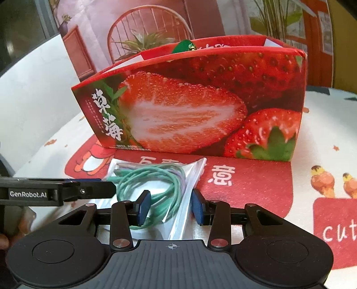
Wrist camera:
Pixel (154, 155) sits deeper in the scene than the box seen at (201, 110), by 73 mm.
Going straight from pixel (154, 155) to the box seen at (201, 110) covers 104 mm.
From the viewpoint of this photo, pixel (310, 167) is 150 mm away.
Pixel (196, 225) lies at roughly 134 mm from the camera.
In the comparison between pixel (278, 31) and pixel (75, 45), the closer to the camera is pixel (278, 31).
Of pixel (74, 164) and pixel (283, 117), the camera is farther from pixel (74, 164).
